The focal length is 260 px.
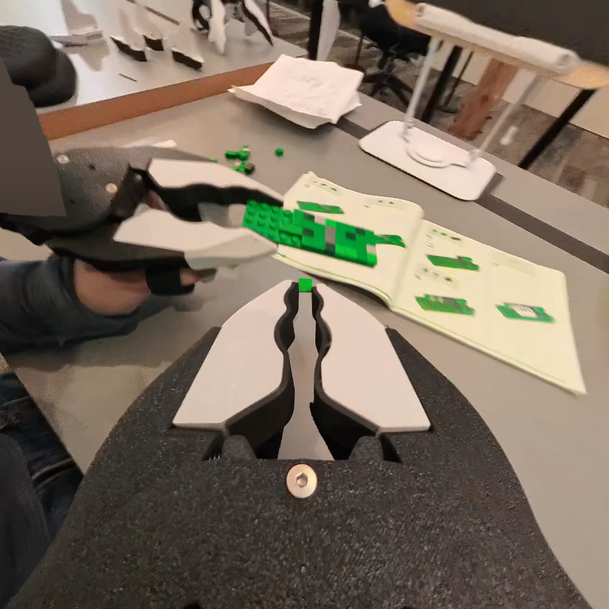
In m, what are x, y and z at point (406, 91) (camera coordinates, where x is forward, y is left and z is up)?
(2.371, -0.949, 1.976)

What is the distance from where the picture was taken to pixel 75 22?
46.1 centimetres

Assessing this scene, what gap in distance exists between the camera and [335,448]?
20.5 cm

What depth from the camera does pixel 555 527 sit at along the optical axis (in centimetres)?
19.4

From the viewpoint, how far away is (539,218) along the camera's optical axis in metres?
0.414

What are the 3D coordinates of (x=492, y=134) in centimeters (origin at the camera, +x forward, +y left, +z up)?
(41.3, -30.4, 27.4)

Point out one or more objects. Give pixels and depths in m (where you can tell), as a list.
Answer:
- build [310,235]: 0.173 m
- small green brick [304,284]

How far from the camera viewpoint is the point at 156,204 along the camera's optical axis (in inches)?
7.46

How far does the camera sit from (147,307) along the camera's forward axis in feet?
0.820

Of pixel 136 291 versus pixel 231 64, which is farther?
pixel 231 64

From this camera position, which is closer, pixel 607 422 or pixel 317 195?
pixel 607 422

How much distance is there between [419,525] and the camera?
4.4 centimetres

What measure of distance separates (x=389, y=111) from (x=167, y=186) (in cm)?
60.0

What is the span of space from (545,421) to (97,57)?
2.759 feet

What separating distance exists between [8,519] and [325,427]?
0.835 feet

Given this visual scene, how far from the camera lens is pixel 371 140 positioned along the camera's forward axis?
476 mm

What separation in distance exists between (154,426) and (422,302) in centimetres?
28.9

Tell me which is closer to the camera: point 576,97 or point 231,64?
point 231,64
